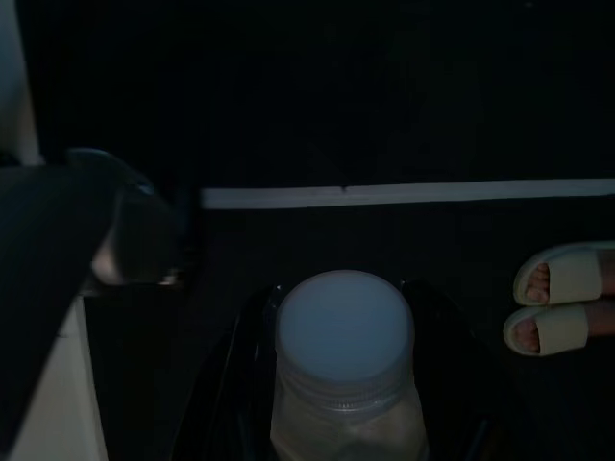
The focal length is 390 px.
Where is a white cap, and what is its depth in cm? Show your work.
Position in the image: (345, 337)
Endpoints: (278, 327), (412, 327)
Size in pixels = 412 - 278 = 134 px
Real size ≈ 2.9 cm
Depth = focal length · real size / size in pixels = 390 · 2.9 / 134 = 8.4 cm
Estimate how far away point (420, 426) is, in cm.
8.2
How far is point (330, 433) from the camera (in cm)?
8.1
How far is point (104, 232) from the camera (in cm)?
19.2
